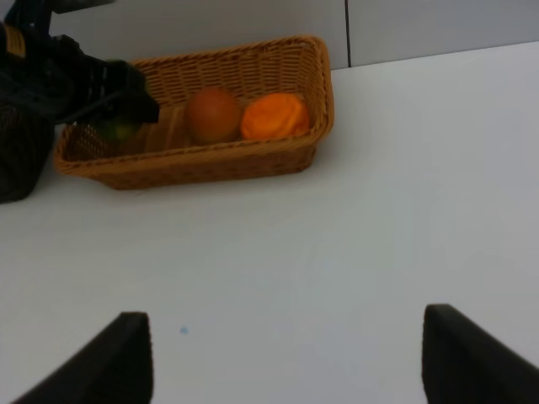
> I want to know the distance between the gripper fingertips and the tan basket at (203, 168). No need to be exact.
412mm
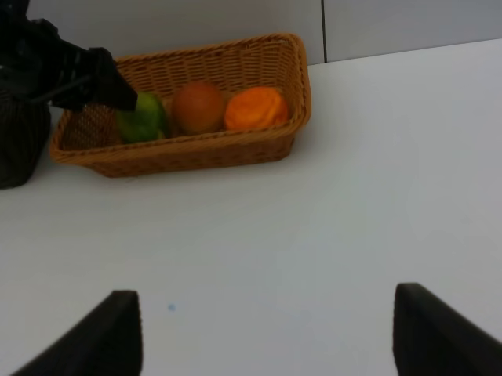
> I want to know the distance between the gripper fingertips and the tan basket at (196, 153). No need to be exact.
406mm
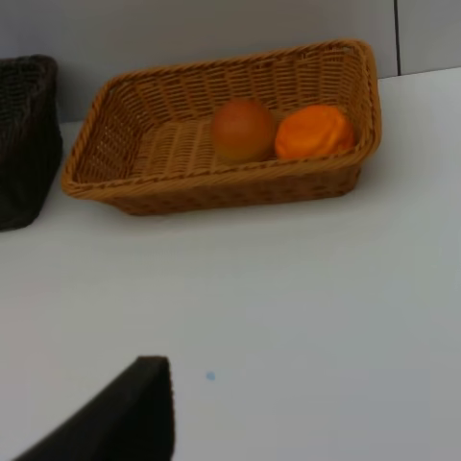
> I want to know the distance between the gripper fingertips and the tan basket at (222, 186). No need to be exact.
405mm
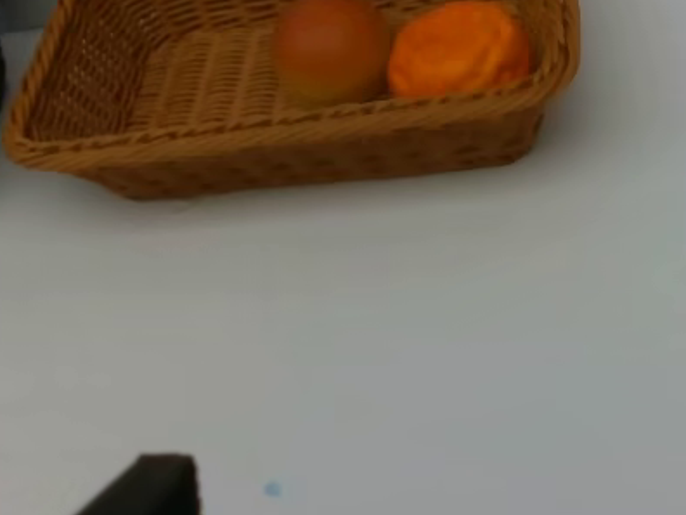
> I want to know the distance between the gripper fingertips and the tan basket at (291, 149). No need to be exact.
408mm
